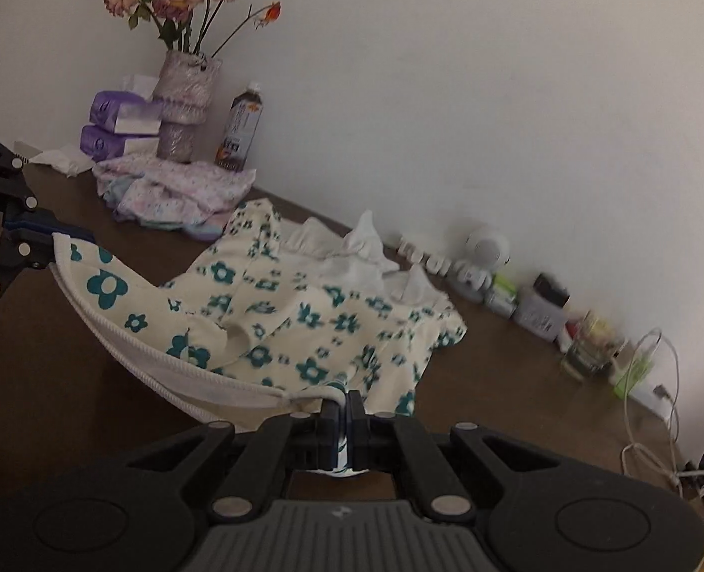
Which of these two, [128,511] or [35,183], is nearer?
[128,511]

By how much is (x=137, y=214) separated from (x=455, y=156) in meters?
0.545

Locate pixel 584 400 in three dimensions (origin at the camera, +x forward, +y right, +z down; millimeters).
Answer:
(529, 398, 188)

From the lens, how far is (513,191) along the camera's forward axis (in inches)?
25.70

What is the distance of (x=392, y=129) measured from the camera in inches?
26.14

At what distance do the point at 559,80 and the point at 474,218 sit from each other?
0.337 metres

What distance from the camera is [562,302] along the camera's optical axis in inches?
25.27

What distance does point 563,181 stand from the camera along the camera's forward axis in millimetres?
622

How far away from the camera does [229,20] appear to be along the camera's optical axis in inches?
24.77

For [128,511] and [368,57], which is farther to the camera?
[368,57]

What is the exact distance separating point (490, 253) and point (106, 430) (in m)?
0.626

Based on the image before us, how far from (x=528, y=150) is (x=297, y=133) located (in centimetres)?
44.8

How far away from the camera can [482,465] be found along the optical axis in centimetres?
6.7

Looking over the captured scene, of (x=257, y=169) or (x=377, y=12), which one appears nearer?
(x=377, y=12)

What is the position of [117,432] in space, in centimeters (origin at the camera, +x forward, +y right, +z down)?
(19.0, -14.9, 9.1)

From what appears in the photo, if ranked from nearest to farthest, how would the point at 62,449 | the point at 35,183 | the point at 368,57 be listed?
1. the point at 62,449
2. the point at 35,183
3. the point at 368,57

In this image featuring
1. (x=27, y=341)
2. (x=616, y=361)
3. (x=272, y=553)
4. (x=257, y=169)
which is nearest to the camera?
(x=272, y=553)

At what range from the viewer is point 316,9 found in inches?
23.71

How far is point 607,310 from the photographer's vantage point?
67.3 centimetres

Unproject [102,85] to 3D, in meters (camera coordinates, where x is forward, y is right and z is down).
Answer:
(0.746, -0.673, -0.561)

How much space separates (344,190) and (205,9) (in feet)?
1.622

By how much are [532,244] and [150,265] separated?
654mm

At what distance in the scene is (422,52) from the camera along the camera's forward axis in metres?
0.601
